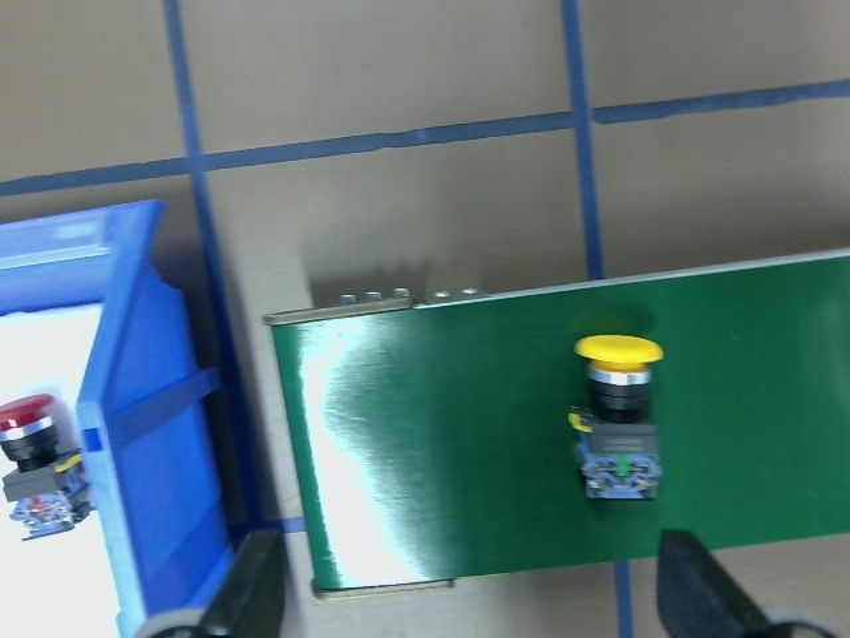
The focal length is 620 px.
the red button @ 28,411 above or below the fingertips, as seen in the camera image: Above
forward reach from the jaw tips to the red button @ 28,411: 18.4cm
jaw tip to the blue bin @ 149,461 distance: 20.1cm
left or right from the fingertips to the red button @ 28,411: Left
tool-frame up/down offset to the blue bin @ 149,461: 2.6cm down
